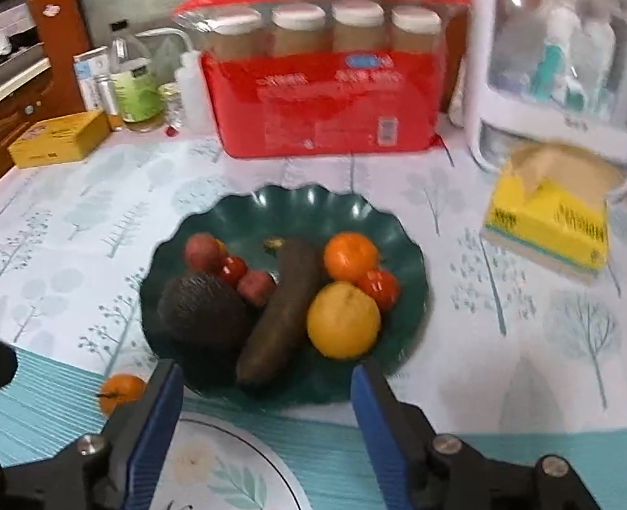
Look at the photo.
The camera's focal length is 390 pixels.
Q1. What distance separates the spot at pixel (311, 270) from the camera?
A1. About 30.1 centimetres.

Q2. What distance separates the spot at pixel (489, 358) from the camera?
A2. About 28.0 centimetres.

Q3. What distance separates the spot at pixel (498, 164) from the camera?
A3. About 45.1 centimetres.

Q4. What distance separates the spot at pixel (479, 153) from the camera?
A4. About 44.8 centimetres.

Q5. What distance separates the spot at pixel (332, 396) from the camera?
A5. About 24.2 centimetres.

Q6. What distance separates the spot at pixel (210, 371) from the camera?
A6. About 26.5 centimetres.

